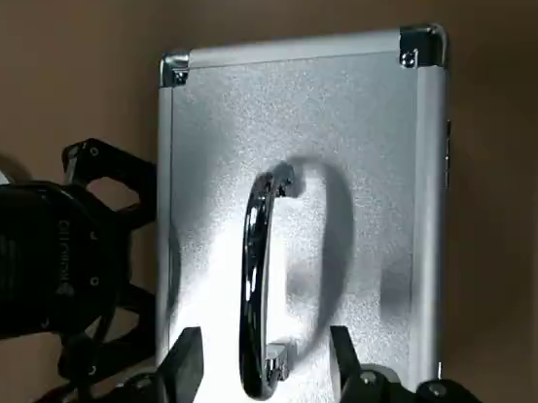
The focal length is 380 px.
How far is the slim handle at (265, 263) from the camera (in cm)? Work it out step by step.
Real size ≈ 9.6 cm
Edge pixels: (262, 399), (268, 172)
Size in the image = sqrt((268 - 262)^2 + (399 - 172)^2) = 227 px
Depth = focal length * real size / size in the image = 380 * 9.6 / 227 = 16.1 cm
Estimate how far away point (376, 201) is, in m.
0.179
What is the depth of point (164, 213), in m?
0.209
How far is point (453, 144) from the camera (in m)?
0.313
